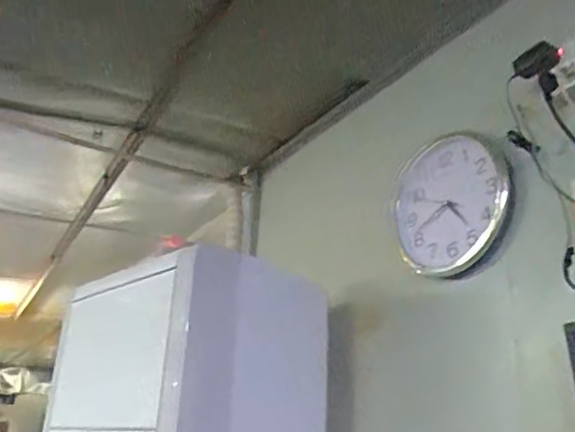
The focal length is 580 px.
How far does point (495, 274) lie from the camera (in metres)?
1.07

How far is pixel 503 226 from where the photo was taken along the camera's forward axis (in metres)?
1.06

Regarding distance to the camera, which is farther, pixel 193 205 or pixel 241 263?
pixel 193 205

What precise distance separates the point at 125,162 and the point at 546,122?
157.5 cm

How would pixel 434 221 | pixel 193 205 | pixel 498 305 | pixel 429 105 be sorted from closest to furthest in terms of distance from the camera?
pixel 498 305 → pixel 434 221 → pixel 429 105 → pixel 193 205

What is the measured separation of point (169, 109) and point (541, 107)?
1072mm

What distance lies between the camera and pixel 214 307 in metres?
1.27

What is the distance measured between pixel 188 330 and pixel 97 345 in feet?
0.90

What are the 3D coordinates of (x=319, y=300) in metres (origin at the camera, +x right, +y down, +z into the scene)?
(0.075, 0.198, 1.370)

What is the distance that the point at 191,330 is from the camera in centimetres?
124.9

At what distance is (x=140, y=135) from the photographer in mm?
1966

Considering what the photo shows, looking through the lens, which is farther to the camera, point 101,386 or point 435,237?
point 101,386

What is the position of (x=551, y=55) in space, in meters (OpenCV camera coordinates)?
(0.454, -0.276, 1.004)

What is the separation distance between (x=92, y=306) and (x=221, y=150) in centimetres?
89.3

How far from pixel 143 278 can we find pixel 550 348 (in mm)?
782

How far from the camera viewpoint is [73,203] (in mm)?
2691

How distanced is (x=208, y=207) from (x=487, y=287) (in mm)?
1667

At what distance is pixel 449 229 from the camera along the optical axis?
47.18 inches

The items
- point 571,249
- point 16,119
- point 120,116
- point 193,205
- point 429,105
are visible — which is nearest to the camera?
point 571,249

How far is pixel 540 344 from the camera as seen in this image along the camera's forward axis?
39.95 inches

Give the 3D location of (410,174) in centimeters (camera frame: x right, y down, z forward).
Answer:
(27.6, -9.3, 130.6)

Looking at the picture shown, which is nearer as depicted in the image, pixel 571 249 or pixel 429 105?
pixel 571 249

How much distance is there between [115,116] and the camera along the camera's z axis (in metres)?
1.80
